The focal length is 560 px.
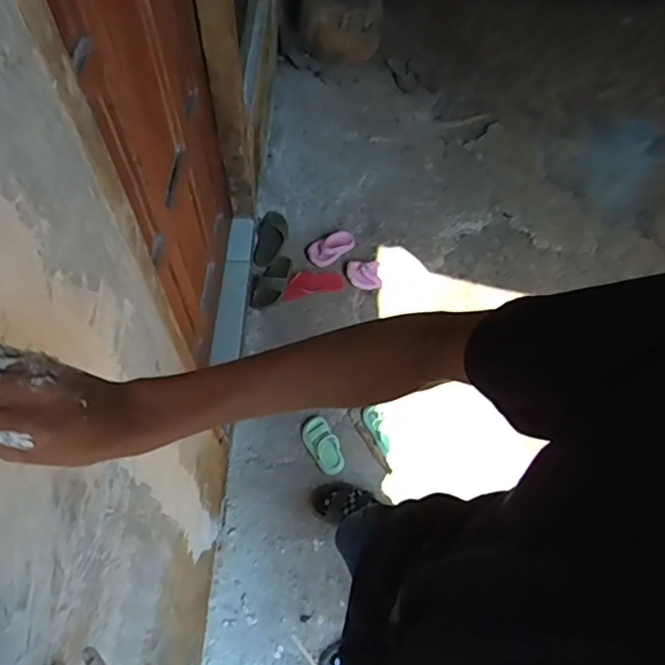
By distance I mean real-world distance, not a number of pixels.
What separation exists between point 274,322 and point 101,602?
1.15 m

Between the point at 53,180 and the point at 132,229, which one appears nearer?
the point at 53,180

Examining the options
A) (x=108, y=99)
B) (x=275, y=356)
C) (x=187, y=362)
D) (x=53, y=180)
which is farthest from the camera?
(x=187, y=362)

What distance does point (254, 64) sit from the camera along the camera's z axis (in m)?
1.90

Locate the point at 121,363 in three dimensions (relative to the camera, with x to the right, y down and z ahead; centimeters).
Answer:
(-26.1, 3.9, 68.6)

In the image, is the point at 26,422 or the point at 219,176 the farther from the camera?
the point at 219,176

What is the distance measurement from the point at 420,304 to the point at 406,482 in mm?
632

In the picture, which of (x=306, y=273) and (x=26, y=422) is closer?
(x=26, y=422)

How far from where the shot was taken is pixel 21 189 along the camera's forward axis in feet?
1.48

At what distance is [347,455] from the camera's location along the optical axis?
1.61 m

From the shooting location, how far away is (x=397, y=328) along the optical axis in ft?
1.62

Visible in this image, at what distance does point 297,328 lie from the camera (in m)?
1.77

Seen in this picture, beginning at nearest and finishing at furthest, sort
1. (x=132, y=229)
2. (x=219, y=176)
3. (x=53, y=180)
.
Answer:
1. (x=53, y=180)
2. (x=132, y=229)
3. (x=219, y=176)

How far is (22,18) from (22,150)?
0.334 ft

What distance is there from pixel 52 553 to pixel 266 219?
5.237 ft

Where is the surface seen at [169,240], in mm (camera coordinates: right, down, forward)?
(-356, -202, 1216)

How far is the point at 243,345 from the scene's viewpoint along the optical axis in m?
1.74

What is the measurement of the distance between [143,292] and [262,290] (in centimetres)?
102.2

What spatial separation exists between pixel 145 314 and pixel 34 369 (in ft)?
1.48

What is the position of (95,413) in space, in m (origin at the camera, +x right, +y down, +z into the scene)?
(-0.152, 0.052, 0.356)

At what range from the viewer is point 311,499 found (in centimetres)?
154.7

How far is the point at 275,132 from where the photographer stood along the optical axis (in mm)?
2261

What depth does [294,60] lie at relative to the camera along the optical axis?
246.4 centimetres
